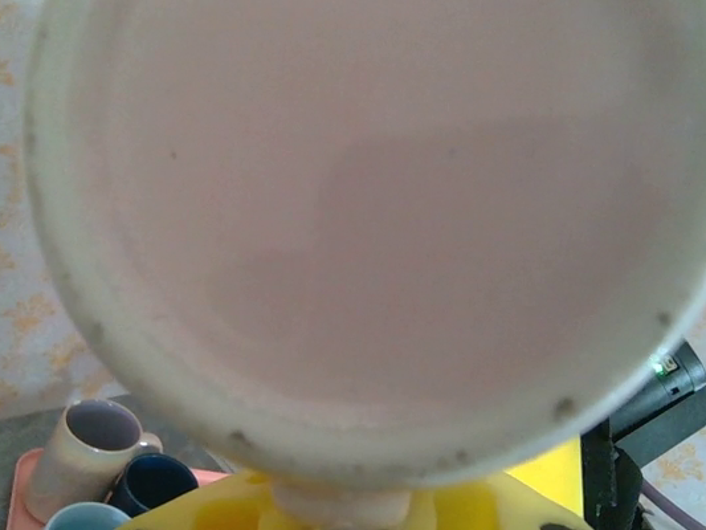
Q1. Which is at less depth: point (424, 175) or point (143, 488)?
A1. Point (424, 175).

Q2. Tell me how far it is between point (313, 285) and point (292, 229).
A2. 0.007 m.

Q3. what is distance of point (268, 195) to the camera
A3. 0.061 m.

Q4. What is the distance between the camera and point (262, 252)?
A4. 0.061 m.

Q5. How much is the distance from point (262, 252) to point (424, 175)?
A5. 0.021 m.

Q6. In this picture, how far from the camera is point (313, 285)?
A6. 0.060 m.

Q7. is point (292, 229) closer than 0.12 m to the camera
(yes/no)
A7. Yes.

